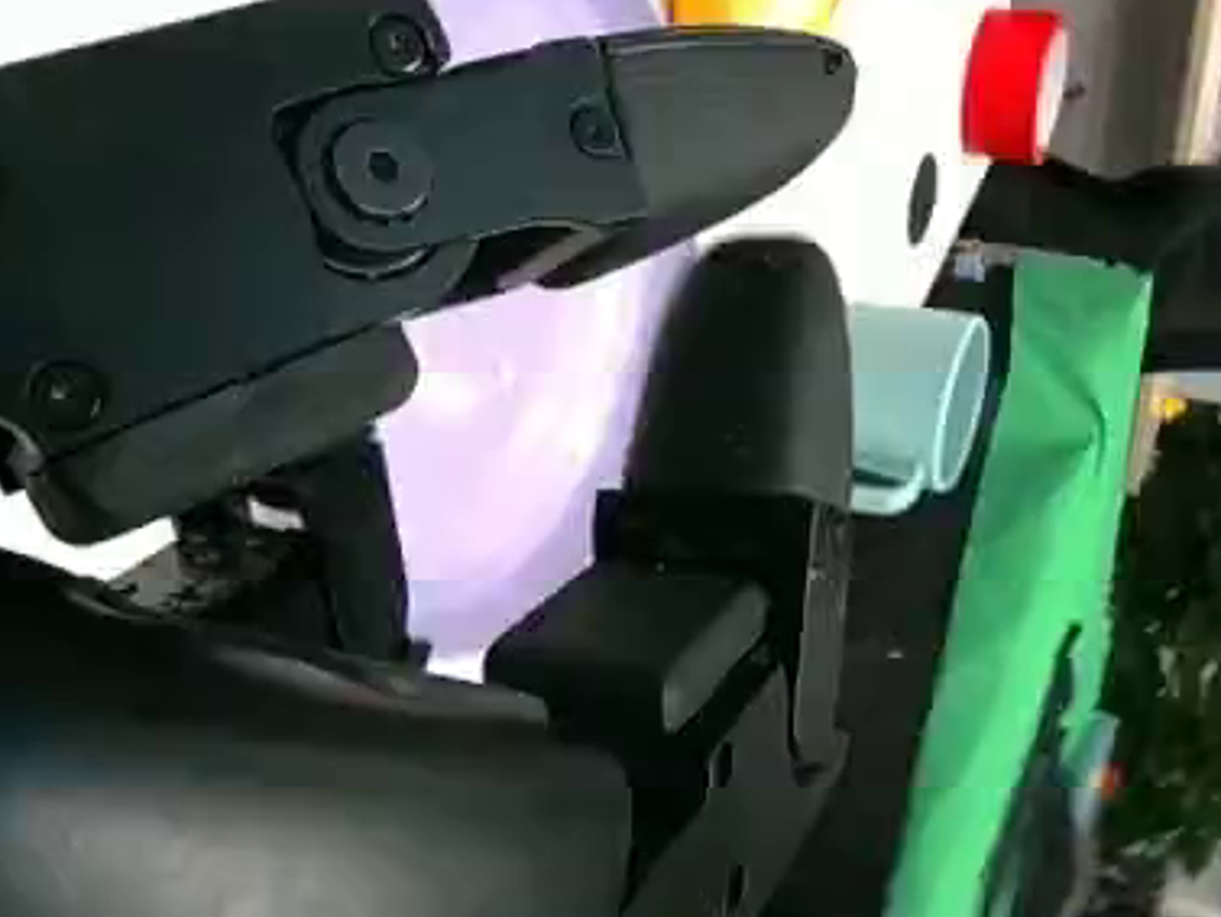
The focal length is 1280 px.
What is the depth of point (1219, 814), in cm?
432.3
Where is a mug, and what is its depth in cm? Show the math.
Position in the image: (918, 361)
Edges: (919, 309), (919, 497)
Size in the image = 497 - 309 = 188 px
Real size ≈ 8.3 cm
Depth = focal length × real size / size in the image = 1280 × 8.3 / 188 = 56.5 cm
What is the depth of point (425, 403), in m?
0.355
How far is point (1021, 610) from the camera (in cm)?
102.1
